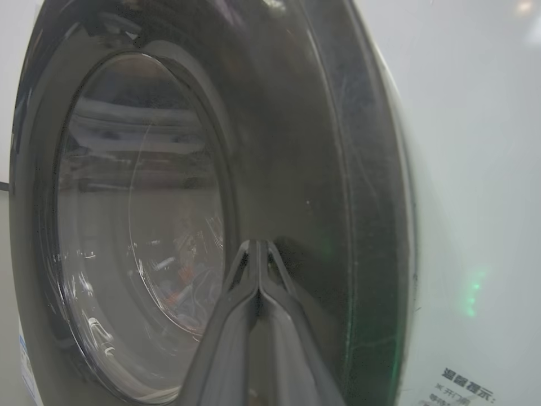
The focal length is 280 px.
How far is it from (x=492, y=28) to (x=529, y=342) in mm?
99

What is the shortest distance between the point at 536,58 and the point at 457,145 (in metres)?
0.03

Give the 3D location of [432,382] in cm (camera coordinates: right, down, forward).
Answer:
(5.8, 6.5, 10.3)

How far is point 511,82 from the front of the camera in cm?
8.8

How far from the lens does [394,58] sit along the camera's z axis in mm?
104

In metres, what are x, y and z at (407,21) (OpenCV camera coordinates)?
(0.049, -0.065, 0.101)

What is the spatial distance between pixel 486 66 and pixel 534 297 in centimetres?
7.4

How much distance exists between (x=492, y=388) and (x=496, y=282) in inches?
1.42

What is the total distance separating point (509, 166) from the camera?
0.09m

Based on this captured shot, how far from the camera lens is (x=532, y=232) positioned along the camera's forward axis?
88mm

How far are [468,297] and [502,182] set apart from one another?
39mm

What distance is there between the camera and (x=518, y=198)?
9.0cm

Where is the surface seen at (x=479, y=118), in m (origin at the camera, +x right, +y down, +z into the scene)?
(0.067, -0.027, 0.093)

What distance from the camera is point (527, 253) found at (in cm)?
8.9

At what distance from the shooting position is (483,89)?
92 mm

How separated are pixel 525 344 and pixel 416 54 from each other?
0.10 m

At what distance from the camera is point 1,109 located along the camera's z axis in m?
1.10

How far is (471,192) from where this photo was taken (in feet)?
0.31
